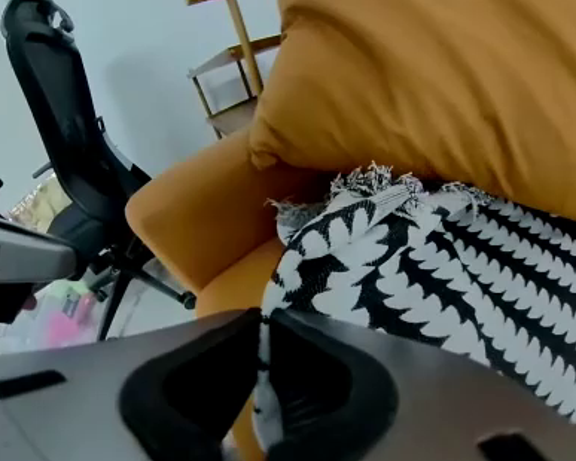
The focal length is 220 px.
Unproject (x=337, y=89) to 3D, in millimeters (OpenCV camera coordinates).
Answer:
(54, -145, 205)

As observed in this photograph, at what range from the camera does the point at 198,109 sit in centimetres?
94.5

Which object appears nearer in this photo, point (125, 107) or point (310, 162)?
point (310, 162)

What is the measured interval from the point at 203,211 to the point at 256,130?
14.2 cm

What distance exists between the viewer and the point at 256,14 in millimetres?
646

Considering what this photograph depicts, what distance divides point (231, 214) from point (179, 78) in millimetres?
934

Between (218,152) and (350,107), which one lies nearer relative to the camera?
(350,107)

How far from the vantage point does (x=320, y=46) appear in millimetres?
206

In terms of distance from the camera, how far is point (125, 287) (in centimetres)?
79.9

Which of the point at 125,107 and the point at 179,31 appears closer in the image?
the point at 179,31

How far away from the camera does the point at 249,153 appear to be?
307mm

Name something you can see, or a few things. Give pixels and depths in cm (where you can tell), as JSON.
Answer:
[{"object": "big orange cushion", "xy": [448, 67], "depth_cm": 14.9}, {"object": "black office chair", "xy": [75, 143]}]

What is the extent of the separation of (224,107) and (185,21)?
458 mm

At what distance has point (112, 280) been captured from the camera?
3.003 ft

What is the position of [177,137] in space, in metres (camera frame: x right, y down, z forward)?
(-0.555, -0.462, 0.986)

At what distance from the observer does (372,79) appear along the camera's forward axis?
7.24 inches

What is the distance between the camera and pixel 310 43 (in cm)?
21.4

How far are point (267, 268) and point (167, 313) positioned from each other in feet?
2.226
